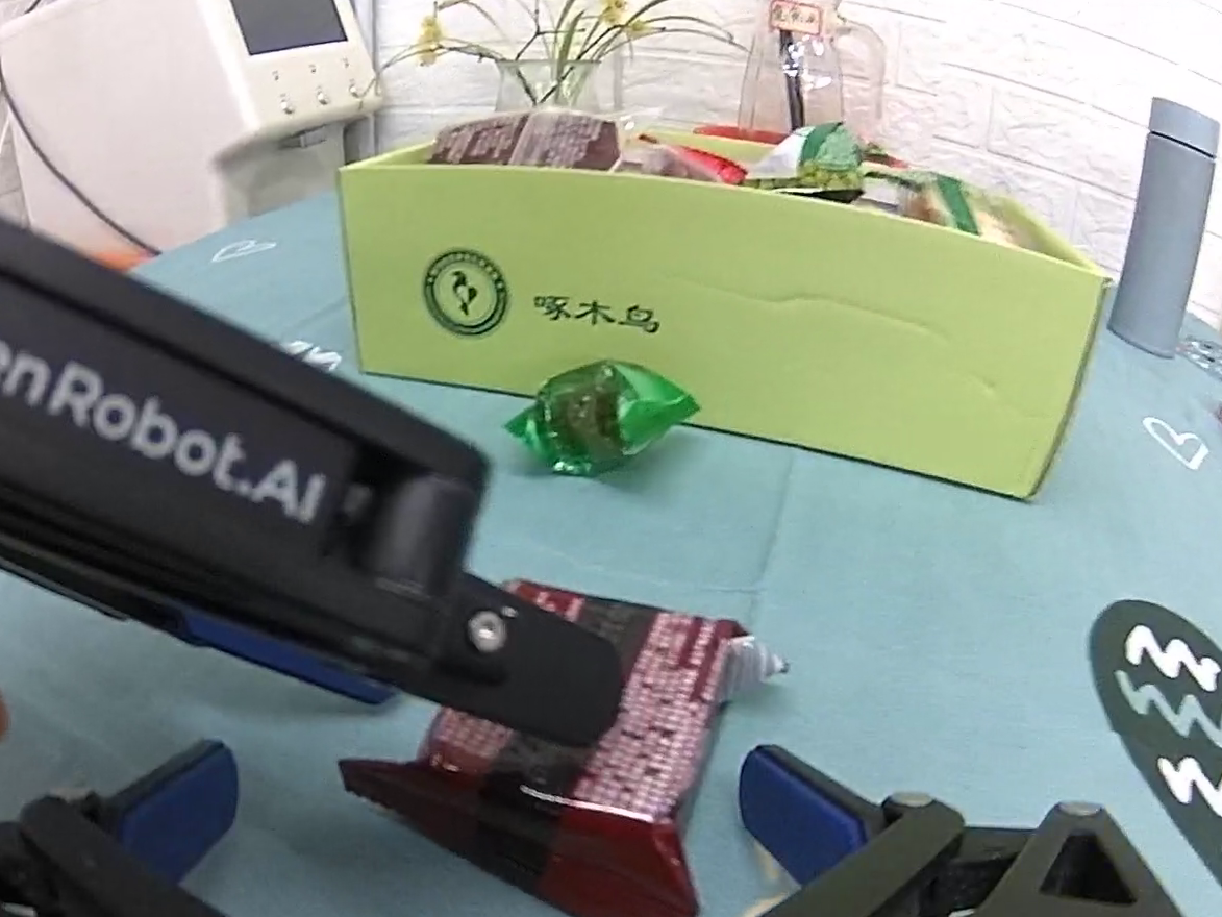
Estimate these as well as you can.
[request] Imagine sliding the light green box @ (732, 325) to where the green-wrapped snack @ (597, 418) is: how far left/right, up/down and forward/back does it go, by the camera's axes? I need it in centimeters. Positive means right and down and forward.
[reply] (-5.0, 3.6, -1.1)
[request] When the light green box @ (732, 325) is moved over to the packet, does it end up farther from the camera or closer to it?
[reply] closer
[request] So the gripper opens to 7.5 cm. Is the green-wrapped snack narrow enough for it?
[reply] yes
[request] In this photo, which way must the packet travel vertically to reach the green-wrapped snack: up or down?
[reply] up
